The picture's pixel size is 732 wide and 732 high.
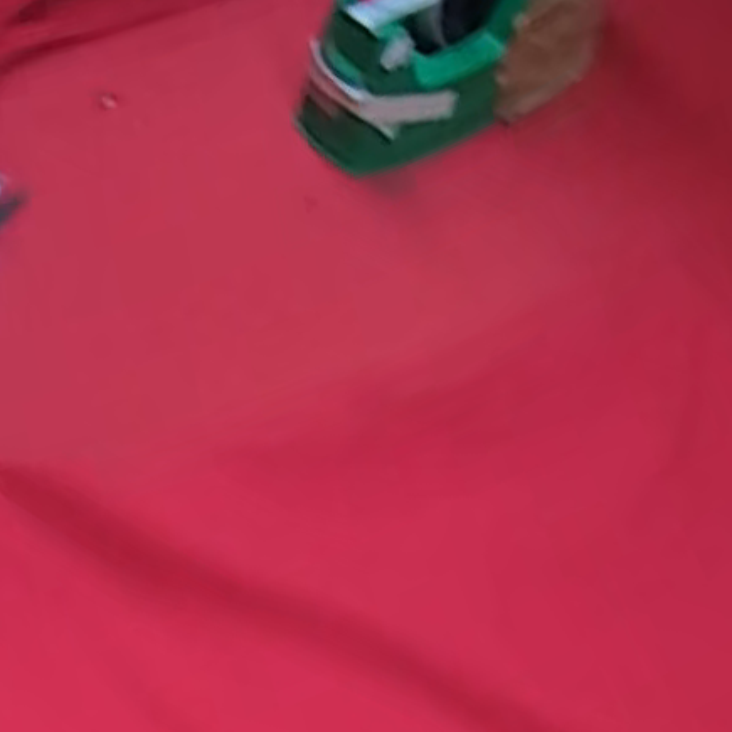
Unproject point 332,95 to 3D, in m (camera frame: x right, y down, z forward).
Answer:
(-0.015, -0.122, 0.526)

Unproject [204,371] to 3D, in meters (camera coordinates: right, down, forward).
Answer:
(-0.064, 0.002, 0.459)

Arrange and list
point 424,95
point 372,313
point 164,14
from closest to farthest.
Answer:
point 372,313 < point 424,95 < point 164,14

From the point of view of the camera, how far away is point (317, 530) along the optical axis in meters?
0.43

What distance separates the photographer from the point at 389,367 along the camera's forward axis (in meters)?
0.47

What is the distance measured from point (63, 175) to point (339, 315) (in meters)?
0.14

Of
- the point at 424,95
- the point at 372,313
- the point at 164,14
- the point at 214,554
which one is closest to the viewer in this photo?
the point at 214,554

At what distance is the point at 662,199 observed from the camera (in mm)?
547

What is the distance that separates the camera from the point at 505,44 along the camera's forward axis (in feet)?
1.80

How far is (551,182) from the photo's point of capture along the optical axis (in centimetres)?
54.6

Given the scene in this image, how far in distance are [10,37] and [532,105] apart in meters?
0.26

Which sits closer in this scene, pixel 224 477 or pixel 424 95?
pixel 224 477

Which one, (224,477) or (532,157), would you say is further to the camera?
(532,157)

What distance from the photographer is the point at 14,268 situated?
0.49 metres

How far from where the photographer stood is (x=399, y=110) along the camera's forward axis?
532 mm

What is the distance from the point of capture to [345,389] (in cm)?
46.5

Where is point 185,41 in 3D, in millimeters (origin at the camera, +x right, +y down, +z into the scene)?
(-93, -167, 597)

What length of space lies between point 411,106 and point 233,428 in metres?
0.18

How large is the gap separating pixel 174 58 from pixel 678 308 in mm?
279

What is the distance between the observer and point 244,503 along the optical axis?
16.84 inches

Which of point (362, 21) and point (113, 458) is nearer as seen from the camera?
point (113, 458)

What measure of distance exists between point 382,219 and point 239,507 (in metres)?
0.17

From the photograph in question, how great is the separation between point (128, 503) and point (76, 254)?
0.409 feet
